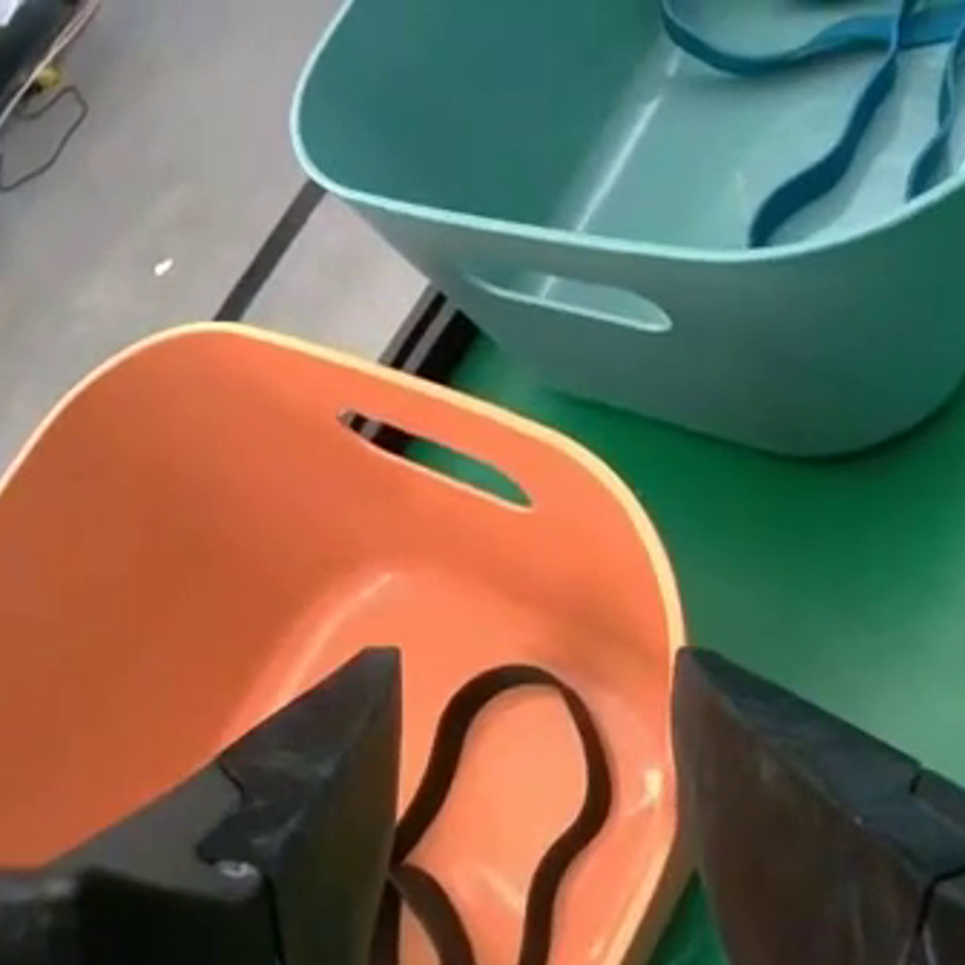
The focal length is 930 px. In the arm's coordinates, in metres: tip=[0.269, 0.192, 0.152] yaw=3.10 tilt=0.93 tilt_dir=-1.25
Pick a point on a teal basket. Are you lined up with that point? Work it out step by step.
Teal basket: pixel (561, 162)
Spot straight below the gripper: (775, 870)
Offset right in the picture: about -0.031 m
Offset up in the picture: about 0.248 m
Picture right, in the arm's axes = (cos(yaw), sin(yaw)) = (cos(3.10), sin(3.10)) = (-0.999, 0.042)
Picture up, in the arm's axes = (-sin(yaw), cos(yaw)) = (-0.042, -0.999)
Move = offset right * picture right + offset up * picture up = -0.031 * (-0.999, 0.042) + 0.248 * (-0.042, -0.999) = (0.021, -0.249) m
New position = tip + move = (0.269, 0.192) + (0.021, -0.249) = (0.290, -0.057) m
Length of the move = sqrt(0.021^2 + (-0.249)^2) = 0.250 m
Lined up (within 0.02 m)? 0.250 >= 0.02, so no
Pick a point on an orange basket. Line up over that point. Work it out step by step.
Orange basket: pixel (205, 544)
Spot straight below the gripper: (775, 870)
Offset right in the picture: about -0.144 m
Offset up in the picture: about 0.098 m
Picture right, in the arm's axes = (cos(yaw), sin(yaw)) = (cos(3.10), sin(3.10)) = (-0.999, 0.042)
Picture up, in the arm's axes = (-sin(yaw), cos(yaw)) = (-0.042, -0.999)
Move = offset right * picture right + offset up * picture up = -0.144 * (-0.999, 0.042) + 0.098 * (-0.042, -0.999) = (0.140, -0.104) m
New position = tip + move = (0.269, 0.192) + (0.140, -0.104) = (0.409, 0.088) m
Length of the move = sqrt(0.140^2 + (-0.104)^2) = 0.174 m
Lined up before the move (within 0.02 m)? 0.174 >= 0.02, so no
